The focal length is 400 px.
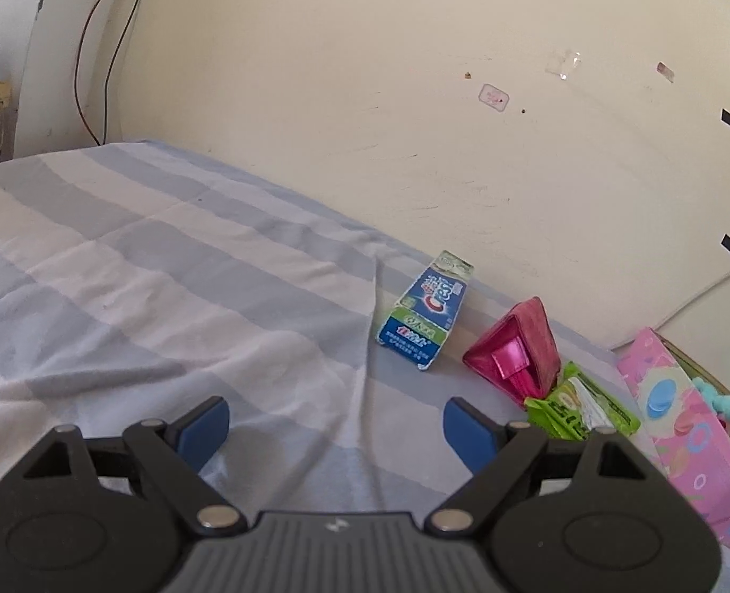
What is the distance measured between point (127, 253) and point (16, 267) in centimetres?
7.2

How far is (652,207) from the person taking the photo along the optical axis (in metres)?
0.389

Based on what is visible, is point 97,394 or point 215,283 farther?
point 215,283

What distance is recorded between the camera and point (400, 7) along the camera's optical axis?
351 millimetres

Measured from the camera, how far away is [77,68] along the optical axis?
373 millimetres

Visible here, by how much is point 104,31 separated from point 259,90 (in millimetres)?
277

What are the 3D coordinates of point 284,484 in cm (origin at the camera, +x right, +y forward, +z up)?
(-2.8, 13.0, -6.8)

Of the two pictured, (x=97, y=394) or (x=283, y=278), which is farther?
(x=283, y=278)

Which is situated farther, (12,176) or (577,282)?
(577,282)

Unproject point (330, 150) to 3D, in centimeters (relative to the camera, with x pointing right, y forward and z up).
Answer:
(-3.8, 43.3, 16.8)

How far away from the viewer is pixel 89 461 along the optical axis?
0.065m

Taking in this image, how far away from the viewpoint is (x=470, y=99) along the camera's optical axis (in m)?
0.385

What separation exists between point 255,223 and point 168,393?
0.206 m

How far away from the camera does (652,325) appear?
44.6 centimetres

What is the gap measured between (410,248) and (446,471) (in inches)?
11.51

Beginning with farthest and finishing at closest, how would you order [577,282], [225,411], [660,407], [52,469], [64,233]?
[577,282]
[660,407]
[64,233]
[225,411]
[52,469]

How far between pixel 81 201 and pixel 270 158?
0.251 m

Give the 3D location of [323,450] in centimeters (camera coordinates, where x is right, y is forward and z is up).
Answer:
(-1.6, 15.2, -6.2)

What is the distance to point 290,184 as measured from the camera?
1.498 ft

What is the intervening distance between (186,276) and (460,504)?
199mm

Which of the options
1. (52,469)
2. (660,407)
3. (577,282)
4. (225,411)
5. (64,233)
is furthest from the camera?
(577,282)

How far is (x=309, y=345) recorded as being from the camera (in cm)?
20.7

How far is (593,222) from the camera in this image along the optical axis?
413 mm
